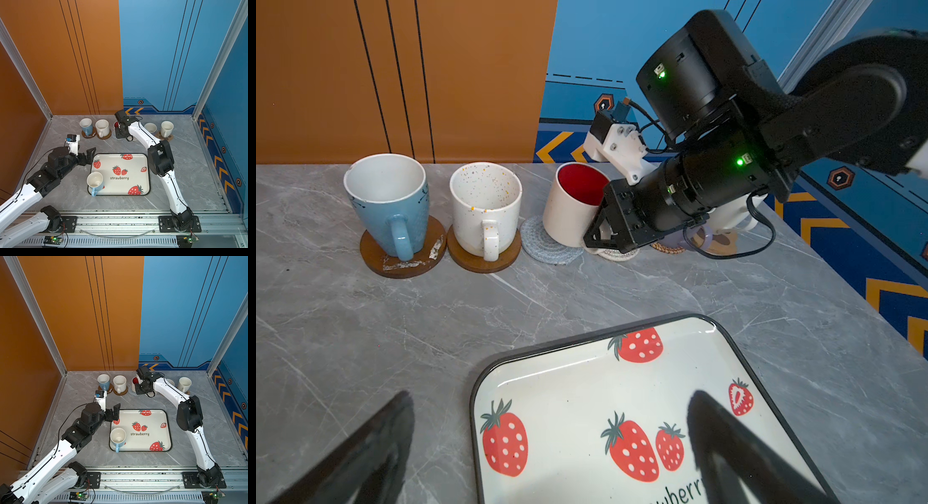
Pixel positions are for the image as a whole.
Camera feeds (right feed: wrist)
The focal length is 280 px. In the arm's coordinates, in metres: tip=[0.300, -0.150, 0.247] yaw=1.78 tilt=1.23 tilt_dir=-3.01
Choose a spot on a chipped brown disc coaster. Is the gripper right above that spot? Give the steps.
Chipped brown disc coaster: pixel (421, 262)
Going straight down, the gripper lands at: (496, 487)
Gap right in the picture ≈ -0.128 m
Gap up in the picture ≈ 0.219 m
Picture right, in the arm's axes = (cos(yaw), sin(yaw)) = (cos(1.78), sin(1.78)) = (-0.208, 0.978)
Picture up, in the arm's axes = (-sin(yaw), cos(yaw)) = (-0.978, -0.208)
Move = gap right × picture right + gap up × picture up = -0.128 × (-0.208, 0.978) + 0.219 × (-0.978, -0.208) = (-0.188, -0.171) m
New position = tip + move = (0.300, -0.150) + (-0.188, -0.171) = (0.112, -0.321) m
Length of the move = √((-0.188)² + (-0.171)²) = 0.254 m
Lined up (within 0.02 m)? 0.254 ≥ 0.02, so no
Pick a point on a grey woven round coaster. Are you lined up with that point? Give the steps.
Grey woven round coaster: pixel (543, 249)
Going straight down, the gripper lands at: (496, 487)
Gap right in the picture ≈ 0.039 m
Gap up in the picture ≈ 0.275 m
Picture right, in the arm's axes = (cos(yaw), sin(yaw)) = (cos(1.78), sin(1.78)) = (-0.208, 0.978)
Picture up, in the arm's axes = (-sin(yaw), cos(yaw)) = (-0.978, -0.208)
Move = gap right × picture right + gap up × picture up = 0.039 × (-0.208, 0.978) + 0.275 × (-0.978, -0.208) = (-0.277, -0.019) m
New position = tip + move = (0.300, -0.150) + (-0.277, -0.019) = (0.023, -0.169) m
Length of the move = √((-0.277)² + (-0.019)²) = 0.278 m
Lined up (within 0.02 m)? 0.278 ≥ 0.02, so no
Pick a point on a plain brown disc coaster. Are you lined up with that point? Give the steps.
Plain brown disc coaster: pixel (464, 262)
Going straight down, the gripper lands at: (496, 487)
Gap right in the picture ≈ -0.073 m
Gap up in the picture ≈ 0.228 m
Picture right, in the arm's axes = (cos(yaw), sin(yaw)) = (cos(1.78), sin(1.78)) = (-0.208, 0.978)
Picture up, in the arm's axes = (-sin(yaw), cos(yaw)) = (-0.978, -0.208)
Move = gap right × picture right + gap up × picture up = -0.073 × (-0.208, 0.978) + 0.228 × (-0.978, -0.208) = (-0.208, -0.119) m
New position = tip + move = (0.300, -0.150) + (-0.208, -0.119) = (0.092, -0.269) m
Length of the move = √((-0.208)² + (-0.119)²) = 0.240 m
Lined up (within 0.02 m)? 0.240 ≥ 0.02, so no
